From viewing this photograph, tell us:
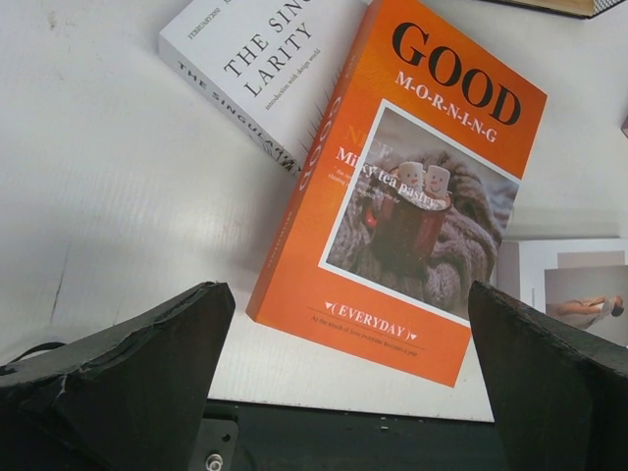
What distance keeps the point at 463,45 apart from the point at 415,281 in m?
0.195

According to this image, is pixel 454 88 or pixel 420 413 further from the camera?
pixel 420 413

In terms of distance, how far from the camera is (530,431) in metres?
0.094

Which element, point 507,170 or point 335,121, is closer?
point 335,121

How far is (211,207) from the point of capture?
0.356 metres

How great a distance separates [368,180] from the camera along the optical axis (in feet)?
1.018

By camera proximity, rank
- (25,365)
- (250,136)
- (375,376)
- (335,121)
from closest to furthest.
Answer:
(25,365)
(335,121)
(250,136)
(375,376)

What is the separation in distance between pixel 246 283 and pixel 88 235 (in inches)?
4.83

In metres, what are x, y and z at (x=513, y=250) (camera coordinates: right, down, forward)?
(0.202, 0.015, 0.414)

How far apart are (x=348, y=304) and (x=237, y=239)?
114 millimetres

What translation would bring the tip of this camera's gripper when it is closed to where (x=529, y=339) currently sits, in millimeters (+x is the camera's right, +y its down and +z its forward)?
(38, 3, -55)

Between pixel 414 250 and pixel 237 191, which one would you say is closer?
pixel 414 250

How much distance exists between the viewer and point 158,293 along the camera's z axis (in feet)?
1.124

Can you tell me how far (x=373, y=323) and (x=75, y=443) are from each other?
255 millimetres

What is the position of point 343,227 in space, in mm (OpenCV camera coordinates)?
(22, -6, 305)

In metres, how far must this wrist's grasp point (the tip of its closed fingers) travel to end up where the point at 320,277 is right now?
0.151

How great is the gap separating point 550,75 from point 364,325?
38.9cm

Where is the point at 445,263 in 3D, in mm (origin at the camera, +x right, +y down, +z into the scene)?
(105, 22, 330)

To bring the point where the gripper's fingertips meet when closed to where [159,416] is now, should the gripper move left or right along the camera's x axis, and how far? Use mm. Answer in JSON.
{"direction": "left", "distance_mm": 47}

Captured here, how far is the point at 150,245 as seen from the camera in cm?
34.1

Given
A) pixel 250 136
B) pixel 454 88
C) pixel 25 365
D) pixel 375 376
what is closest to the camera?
pixel 25 365

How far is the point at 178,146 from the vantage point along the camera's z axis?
34.8cm

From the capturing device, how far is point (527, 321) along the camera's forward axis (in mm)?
98

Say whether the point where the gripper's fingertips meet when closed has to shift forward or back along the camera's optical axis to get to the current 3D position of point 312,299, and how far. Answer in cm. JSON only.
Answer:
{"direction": "forward", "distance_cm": 14.9}

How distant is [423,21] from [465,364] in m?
0.331

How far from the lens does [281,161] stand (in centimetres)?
36.7

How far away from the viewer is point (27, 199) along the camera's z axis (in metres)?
0.317
